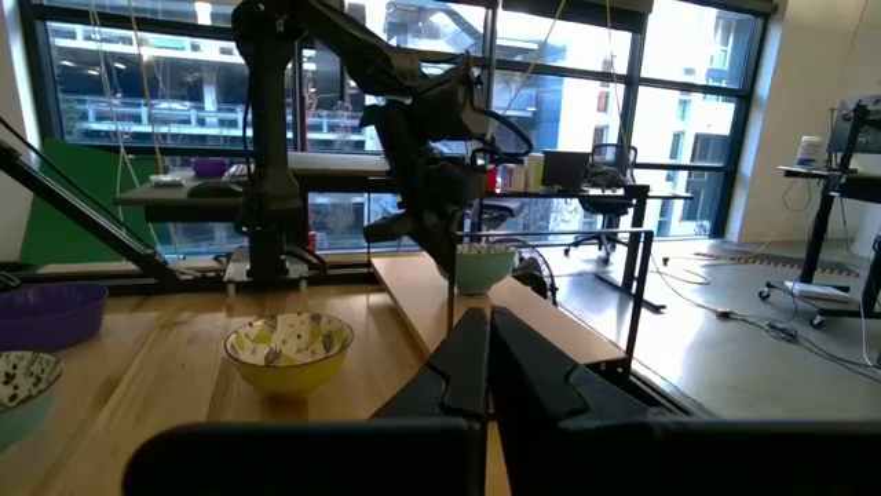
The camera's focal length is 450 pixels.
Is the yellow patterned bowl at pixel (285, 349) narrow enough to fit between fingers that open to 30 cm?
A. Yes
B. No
A
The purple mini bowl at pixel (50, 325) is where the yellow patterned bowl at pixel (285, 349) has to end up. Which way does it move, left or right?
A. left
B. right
A
